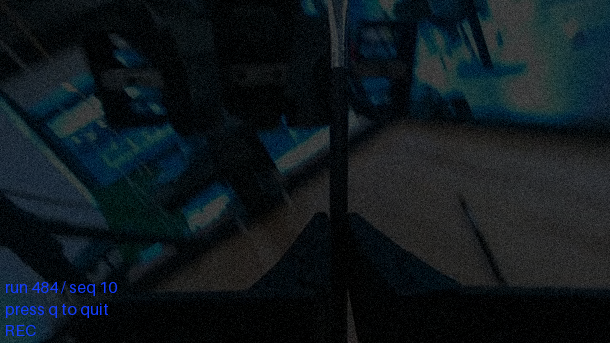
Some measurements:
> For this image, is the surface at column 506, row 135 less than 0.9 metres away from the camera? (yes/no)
yes
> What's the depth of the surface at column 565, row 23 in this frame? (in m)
It's 2.58 metres away.
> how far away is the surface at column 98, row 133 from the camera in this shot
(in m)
2.78 metres from the camera.
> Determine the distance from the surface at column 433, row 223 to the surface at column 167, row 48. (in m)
Close to 0.34 metres.
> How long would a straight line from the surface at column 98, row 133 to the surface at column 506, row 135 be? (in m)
3.24 metres
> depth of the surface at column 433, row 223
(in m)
Around 0.37 metres.
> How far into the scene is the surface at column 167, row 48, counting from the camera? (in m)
Close to 0.15 metres.
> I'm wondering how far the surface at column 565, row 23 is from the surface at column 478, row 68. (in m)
It's about 0.74 metres.
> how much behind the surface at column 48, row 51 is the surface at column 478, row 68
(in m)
Around 0.50 metres deeper.
